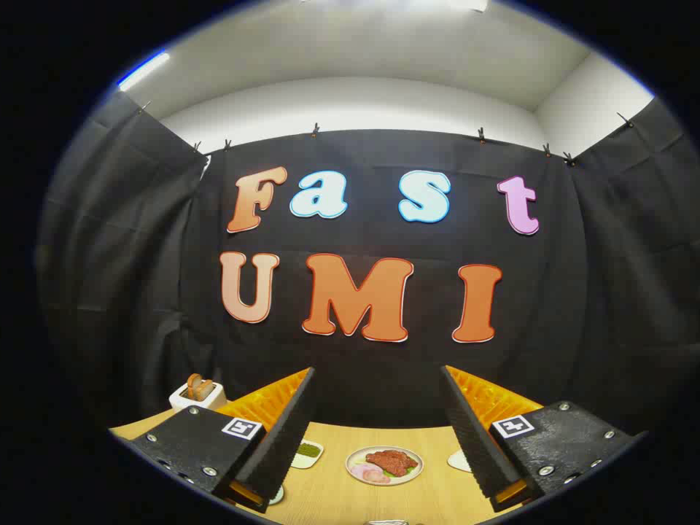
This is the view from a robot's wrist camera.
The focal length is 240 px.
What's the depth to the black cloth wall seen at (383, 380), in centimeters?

74.2 centimeters.

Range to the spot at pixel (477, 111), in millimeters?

1148 millimeters.

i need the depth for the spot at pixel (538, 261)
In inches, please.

28.5 inches.

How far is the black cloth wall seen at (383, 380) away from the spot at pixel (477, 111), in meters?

1.884 meters.

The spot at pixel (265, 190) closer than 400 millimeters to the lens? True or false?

False.

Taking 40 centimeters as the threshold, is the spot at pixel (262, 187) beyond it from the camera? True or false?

True.

